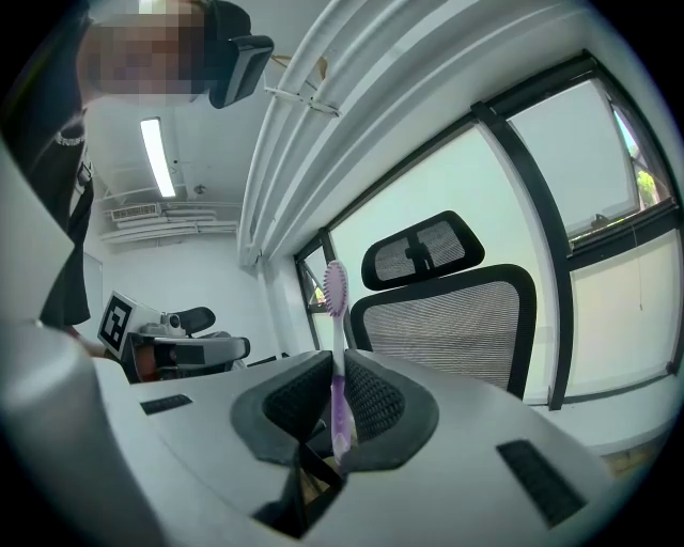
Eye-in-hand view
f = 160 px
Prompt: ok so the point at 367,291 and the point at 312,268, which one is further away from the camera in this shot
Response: The point at 312,268

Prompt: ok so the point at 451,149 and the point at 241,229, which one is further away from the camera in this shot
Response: The point at 241,229

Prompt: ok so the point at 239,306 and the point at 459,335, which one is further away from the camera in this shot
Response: The point at 239,306

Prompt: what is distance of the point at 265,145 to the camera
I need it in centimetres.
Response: 80 cm

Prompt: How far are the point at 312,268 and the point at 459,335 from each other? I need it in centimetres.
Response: 210 cm

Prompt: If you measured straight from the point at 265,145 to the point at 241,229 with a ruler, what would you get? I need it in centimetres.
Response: 119 cm

